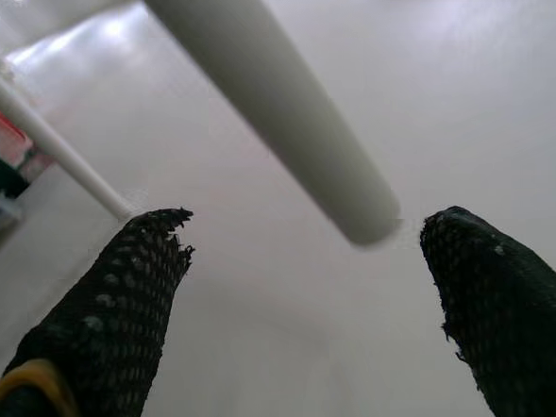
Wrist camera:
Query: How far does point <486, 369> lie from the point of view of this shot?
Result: Roughly 72 mm.
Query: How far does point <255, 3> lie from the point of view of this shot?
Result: Roughly 119 mm.
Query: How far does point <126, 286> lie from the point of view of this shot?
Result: Roughly 67 mm.
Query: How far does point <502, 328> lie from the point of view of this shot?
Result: Roughly 69 mm.
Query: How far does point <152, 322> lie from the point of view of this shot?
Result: Roughly 73 mm.
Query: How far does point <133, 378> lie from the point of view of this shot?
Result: Roughly 65 mm.
